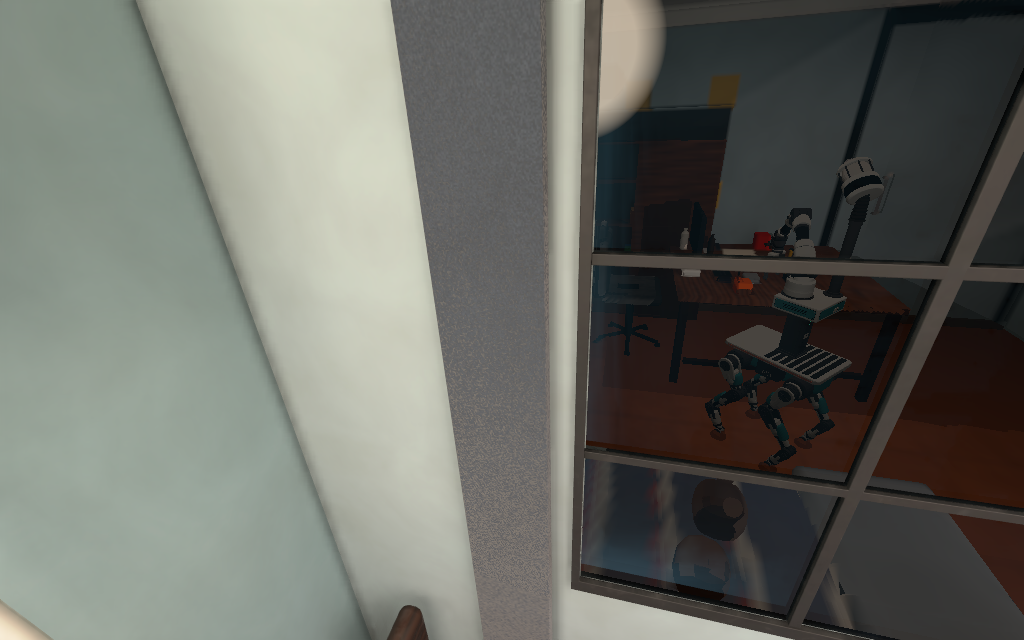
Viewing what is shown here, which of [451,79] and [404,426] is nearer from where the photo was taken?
[451,79]

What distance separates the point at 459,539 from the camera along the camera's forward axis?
1152 mm

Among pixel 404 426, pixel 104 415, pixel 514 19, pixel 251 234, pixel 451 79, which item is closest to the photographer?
pixel 514 19

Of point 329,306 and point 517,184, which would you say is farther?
point 329,306

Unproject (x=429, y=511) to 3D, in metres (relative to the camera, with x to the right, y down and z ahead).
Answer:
(-0.218, 0.506, 1.128)

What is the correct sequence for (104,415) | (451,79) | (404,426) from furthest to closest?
(404,426) > (104,415) > (451,79)

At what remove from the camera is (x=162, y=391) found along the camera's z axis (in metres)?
0.784

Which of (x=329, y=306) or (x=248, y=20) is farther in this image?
(x=329, y=306)

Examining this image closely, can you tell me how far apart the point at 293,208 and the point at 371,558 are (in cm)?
107.2

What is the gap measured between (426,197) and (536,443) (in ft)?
1.670

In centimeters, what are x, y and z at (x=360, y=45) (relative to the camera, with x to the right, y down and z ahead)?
(-22.7, -41.2, 64.0)

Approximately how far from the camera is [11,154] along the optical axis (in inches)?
22.47

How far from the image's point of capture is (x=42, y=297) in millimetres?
612

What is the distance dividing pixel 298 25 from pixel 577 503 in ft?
3.357

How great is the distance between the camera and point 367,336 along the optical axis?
2.960ft

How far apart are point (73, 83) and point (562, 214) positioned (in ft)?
2.456

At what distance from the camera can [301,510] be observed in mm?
1165

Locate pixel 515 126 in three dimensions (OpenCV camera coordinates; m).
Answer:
(0.005, -0.268, 0.591)

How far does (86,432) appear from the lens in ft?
2.215

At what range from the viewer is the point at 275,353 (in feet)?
3.275

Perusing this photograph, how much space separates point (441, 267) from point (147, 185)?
52.7 cm

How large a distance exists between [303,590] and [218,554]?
0.375 m

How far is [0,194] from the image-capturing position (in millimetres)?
563
